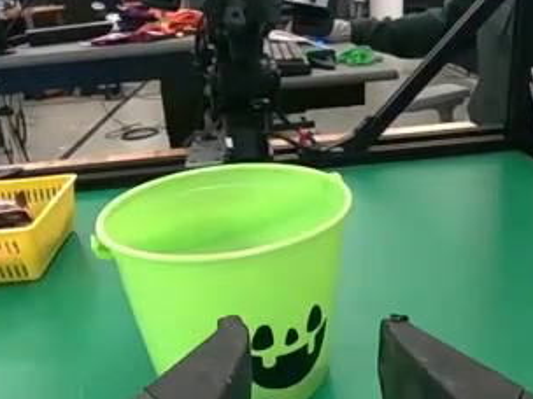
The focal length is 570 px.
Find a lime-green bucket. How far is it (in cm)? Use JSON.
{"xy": [218, 237], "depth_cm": 41.1}
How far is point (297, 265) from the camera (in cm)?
29.1
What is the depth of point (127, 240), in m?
0.357
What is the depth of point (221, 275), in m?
0.275
